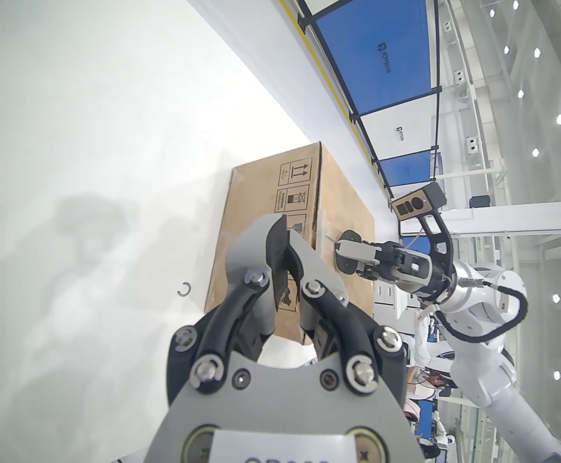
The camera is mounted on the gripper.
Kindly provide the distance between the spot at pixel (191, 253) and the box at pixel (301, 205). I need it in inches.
7 in

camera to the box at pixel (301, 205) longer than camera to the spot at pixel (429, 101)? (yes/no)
No

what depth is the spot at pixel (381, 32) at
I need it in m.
1.91 m

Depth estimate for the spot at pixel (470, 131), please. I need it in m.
4.32 m

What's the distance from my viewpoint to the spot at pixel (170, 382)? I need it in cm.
6 cm

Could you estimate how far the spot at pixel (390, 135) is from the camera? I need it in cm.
343 cm

